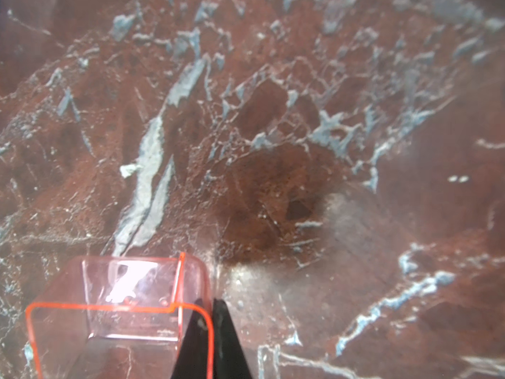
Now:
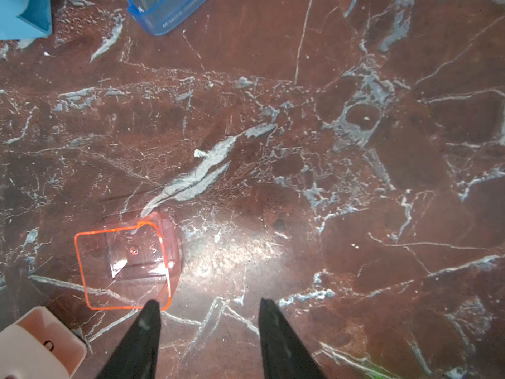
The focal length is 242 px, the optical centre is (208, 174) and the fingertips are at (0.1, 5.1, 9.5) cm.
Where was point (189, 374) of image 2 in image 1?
out of view
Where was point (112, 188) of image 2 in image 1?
[64, 267]
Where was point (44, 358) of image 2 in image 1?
out of view
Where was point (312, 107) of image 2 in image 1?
out of view
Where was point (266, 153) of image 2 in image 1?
[216, 111]
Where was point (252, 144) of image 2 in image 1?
[188, 111]
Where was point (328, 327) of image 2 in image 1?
[468, 331]
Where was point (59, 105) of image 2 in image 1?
out of view
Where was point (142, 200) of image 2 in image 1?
[100, 266]
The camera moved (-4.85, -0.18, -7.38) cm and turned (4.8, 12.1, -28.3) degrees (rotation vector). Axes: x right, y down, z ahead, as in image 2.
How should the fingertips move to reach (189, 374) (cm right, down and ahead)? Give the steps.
Same point in image 1: out of view, so can't triangulate
Depth ≈ 19.5 cm
Right of the camera ≈ -1.5 cm
Down from the camera ≈ 15.0 cm
Offset = (right, down, depth) - fingertips = (-1.5, 15.0, 19.5) - (0.1, 5.1, 9.5) = (-1.6, 9.9, 10.0) cm
Between the fingers? no
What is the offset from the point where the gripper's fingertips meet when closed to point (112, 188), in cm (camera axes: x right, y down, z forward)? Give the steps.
Same point in image 1: (64, 267)
Lens distortion: small
With the camera's turn undone = (64, 267) rotated by (-4.8, -12.1, 28.3) degrees = (-61, 198)
Shift in x = -61 - 112 = -173 px
Pixels from centre = -61 - 208 = -269 px
Depth = (focal length · move right - pixels from centre · move ahead) / shift = (242 · (-4.85) - (-269) · (-7.38)) / (-173) = (-1173.7 - 1985.22) / (-173) = -3158.92 / (-173) = 18.3 cm
Right of the camera = (x - centre x) · depth / focal length = (112 - 208) · 18.3 / 242 = -7.3 cm
Down from the camera = (y - centre y) · depth / focal length = (188 - 174) · 18.3 / 242 = 1.1 cm
Offset = (right, down, depth) - fingertips = (-7.3, 1.1, 18.3) - (0.1, 5.1, 9.5) = (-7.4, -4.0, 8.8) cm
Between the fingers? no
